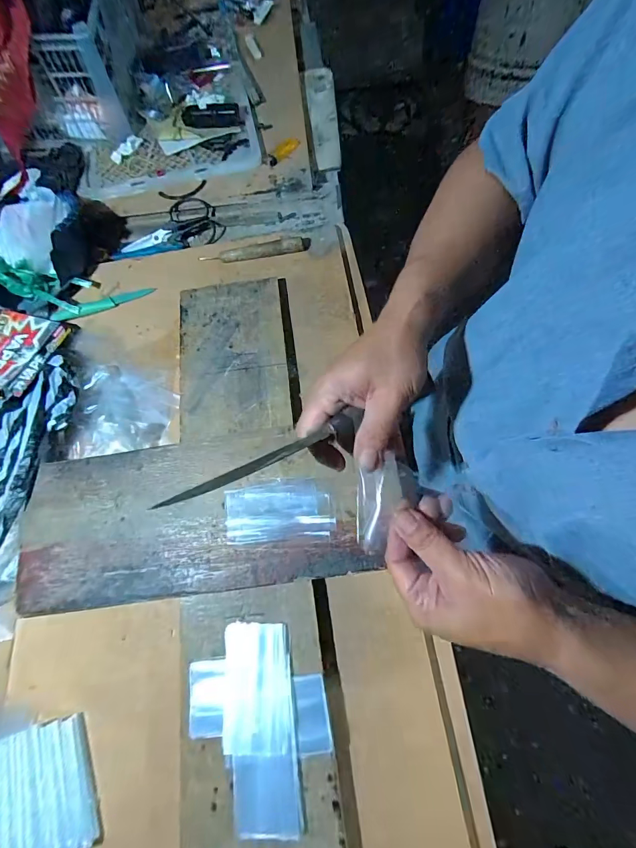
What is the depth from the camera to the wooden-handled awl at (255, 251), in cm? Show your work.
Edge pixels: (199, 259), (311, 241)
Real span parallel to the image plane ≈ 19.4 cm
Span in pixels = √((311 − 199)² + (259 − 241)²) = 113 px
Focal length ≈ 380 px
Depth = focal length × real span ÷ span in pixels = 380 × 19.4 ÷ 113 = 65.2 cm
